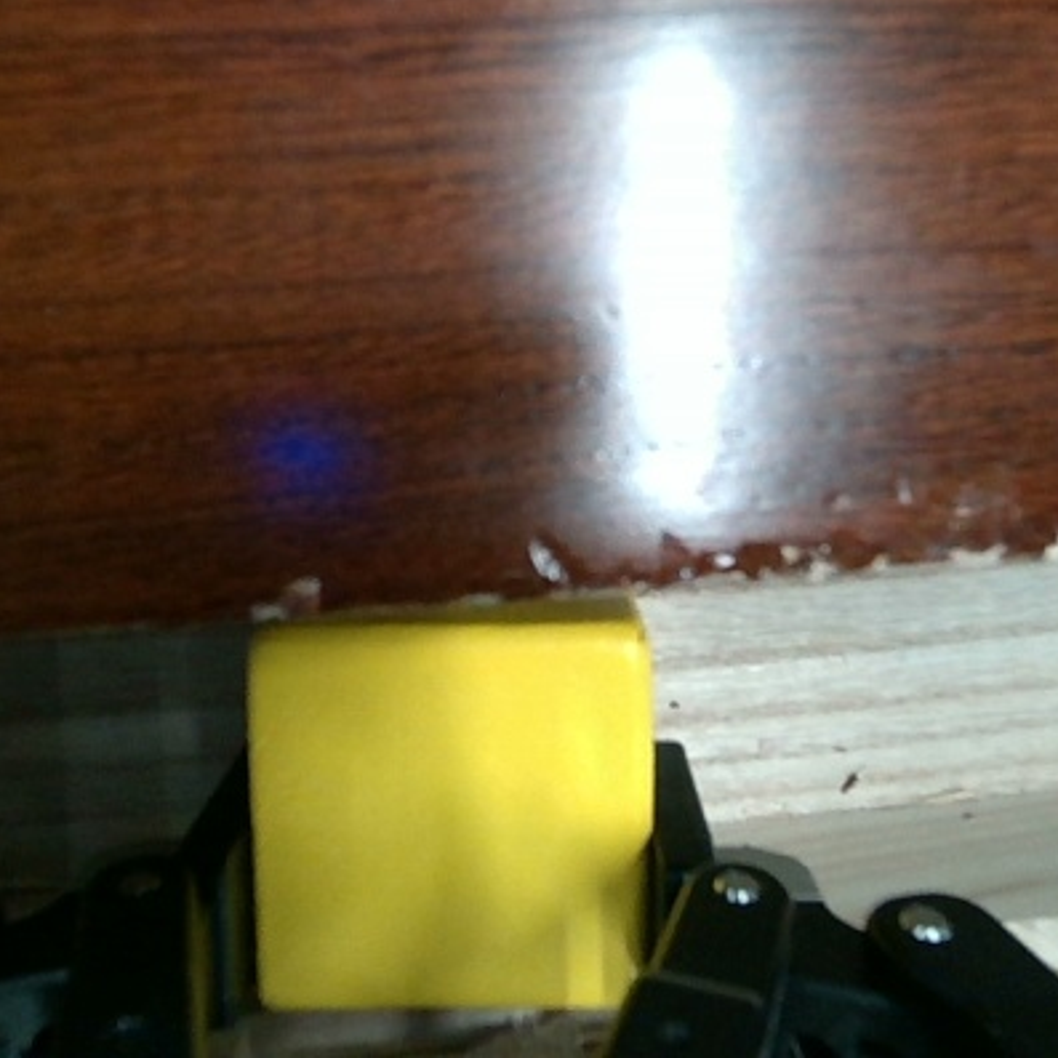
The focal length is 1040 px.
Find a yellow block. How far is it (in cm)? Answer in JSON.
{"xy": [446, 758], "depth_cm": 12.6}
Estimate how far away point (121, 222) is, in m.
0.086
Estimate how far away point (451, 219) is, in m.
0.090
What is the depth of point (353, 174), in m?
0.089
